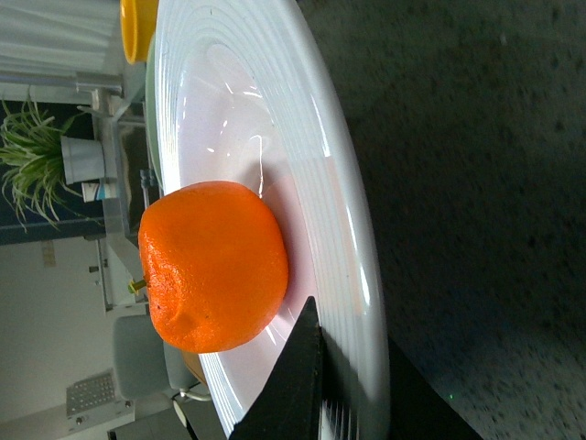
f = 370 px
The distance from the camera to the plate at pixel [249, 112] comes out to 16.2cm.
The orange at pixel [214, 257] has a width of 5.6cm.
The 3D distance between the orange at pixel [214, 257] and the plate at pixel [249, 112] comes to 6.8cm.
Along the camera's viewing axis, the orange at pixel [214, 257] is 13.5cm out.
